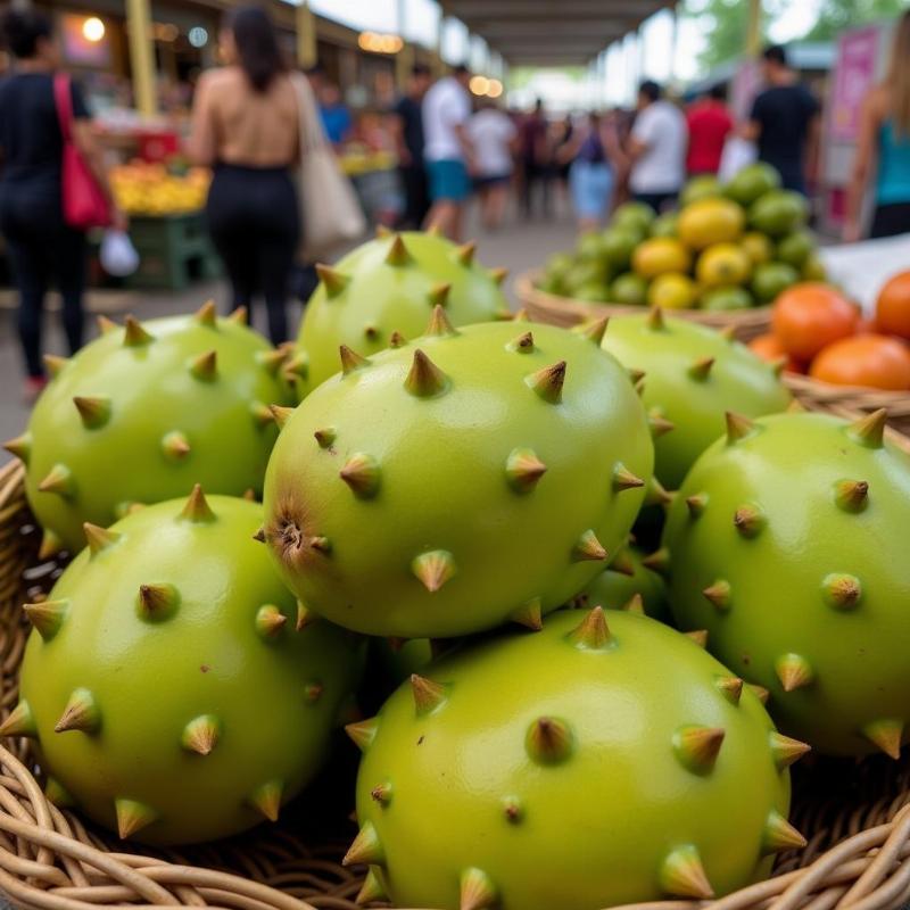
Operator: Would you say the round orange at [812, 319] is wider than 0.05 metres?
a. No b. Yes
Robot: b.
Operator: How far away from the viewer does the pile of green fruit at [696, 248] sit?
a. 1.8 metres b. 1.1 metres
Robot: a.
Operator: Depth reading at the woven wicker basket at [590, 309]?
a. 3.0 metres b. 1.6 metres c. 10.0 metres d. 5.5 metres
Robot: b.
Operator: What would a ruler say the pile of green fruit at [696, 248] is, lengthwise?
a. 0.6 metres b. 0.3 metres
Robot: b.
